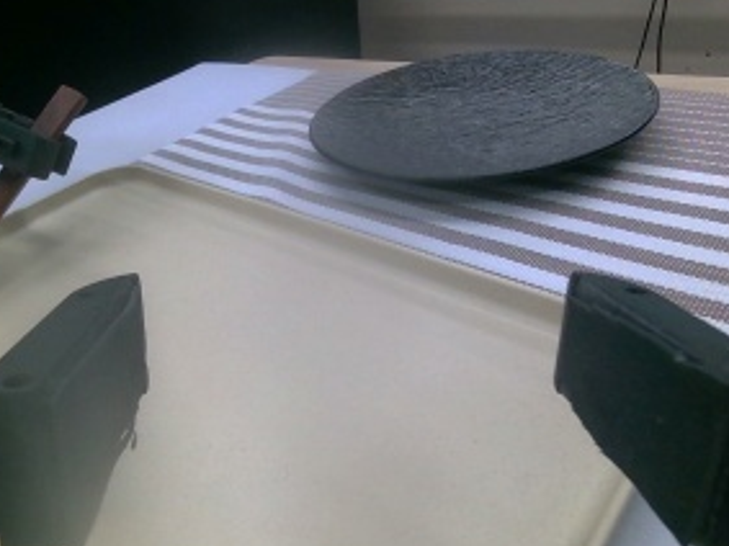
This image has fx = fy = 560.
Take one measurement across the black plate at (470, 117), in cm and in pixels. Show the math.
Actual size ≈ 20.1 cm
Opposite edges: (310, 134), (658, 95)
Size in the image = √((658 − 310)² + (134 − 95)²) = 350 px
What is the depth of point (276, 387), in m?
0.212
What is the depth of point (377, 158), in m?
0.337
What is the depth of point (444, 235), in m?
0.278
